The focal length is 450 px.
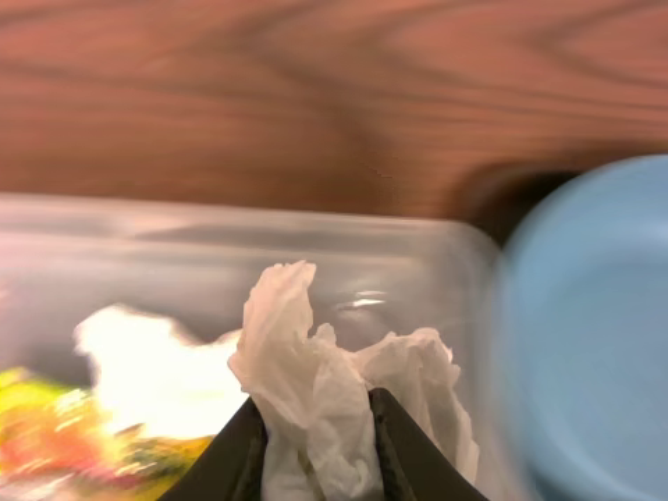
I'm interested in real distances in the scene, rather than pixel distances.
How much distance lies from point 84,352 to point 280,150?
0.512 ft

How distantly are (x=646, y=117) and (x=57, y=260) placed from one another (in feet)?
1.179

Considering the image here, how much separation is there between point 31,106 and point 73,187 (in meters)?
0.065

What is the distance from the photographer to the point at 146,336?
0.714 feet

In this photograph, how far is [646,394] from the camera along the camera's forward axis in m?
0.234

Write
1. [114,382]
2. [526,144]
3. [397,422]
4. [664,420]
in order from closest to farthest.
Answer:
[397,422]
[114,382]
[664,420]
[526,144]

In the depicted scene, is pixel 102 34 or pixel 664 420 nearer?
pixel 664 420

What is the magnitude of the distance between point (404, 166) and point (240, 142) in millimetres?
99

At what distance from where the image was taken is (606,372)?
0.237 m

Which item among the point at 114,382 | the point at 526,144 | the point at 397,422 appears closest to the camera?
the point at 397,422

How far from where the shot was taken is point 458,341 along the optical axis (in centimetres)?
23.9

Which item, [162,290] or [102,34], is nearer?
[162,290]

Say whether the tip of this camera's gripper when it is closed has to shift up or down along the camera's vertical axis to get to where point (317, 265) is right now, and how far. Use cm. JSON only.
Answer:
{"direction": "up", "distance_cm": 2.6}

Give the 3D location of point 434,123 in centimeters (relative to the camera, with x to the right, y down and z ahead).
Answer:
(6.1, -7.8, 27.8)

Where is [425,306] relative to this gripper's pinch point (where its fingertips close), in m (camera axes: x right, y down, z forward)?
(0.053, -0.004, 0.149)

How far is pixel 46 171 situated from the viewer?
10.28 inches

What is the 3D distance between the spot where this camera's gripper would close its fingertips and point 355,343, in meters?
0.144

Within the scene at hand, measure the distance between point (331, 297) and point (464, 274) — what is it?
7.4cm

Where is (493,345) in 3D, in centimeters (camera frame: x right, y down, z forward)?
(8.3, 5.0, 23.9)

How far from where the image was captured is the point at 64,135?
26.8cm

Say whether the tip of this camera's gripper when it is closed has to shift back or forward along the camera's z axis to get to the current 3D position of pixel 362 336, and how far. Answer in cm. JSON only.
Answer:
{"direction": "forward", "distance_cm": 14.3}

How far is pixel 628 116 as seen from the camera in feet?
0.930

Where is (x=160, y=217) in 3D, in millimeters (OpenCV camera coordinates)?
(-99, -19, 253)

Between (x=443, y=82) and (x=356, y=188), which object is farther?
(x=443, y=82)

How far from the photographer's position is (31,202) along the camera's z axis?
25.4cm

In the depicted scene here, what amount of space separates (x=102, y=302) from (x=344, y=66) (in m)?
0.202

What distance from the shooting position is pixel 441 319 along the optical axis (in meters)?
0.242
